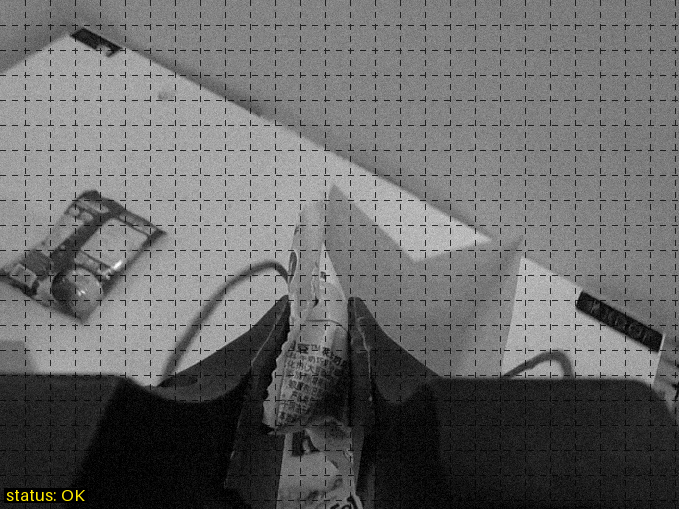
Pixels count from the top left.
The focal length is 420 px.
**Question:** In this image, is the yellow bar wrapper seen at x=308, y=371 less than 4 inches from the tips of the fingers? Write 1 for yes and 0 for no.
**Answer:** 1

